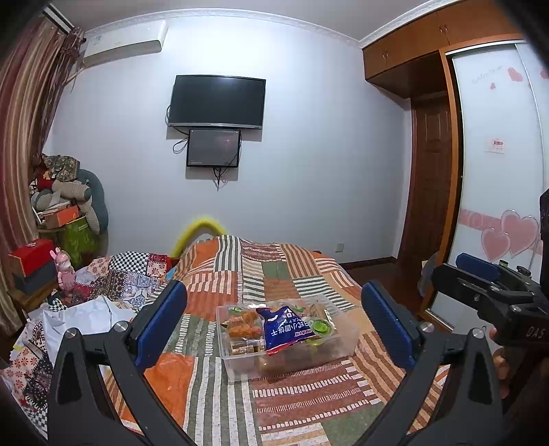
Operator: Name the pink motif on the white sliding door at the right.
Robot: Pink hearts
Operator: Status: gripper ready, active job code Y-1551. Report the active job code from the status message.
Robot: The active job code is Y-1551.
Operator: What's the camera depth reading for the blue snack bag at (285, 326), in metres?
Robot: 0.31 meters
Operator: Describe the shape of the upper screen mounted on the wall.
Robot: The upper screen is a wide rectangle.
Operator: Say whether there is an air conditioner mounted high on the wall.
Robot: Yes, there is one.
